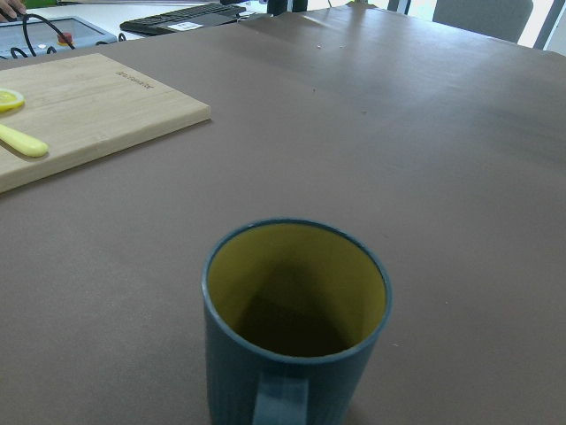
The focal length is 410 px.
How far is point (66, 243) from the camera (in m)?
0.310
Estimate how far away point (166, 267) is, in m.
0.302
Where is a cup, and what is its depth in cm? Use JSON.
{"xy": [297, 294], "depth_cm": 22.7}
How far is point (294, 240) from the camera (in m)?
0.211
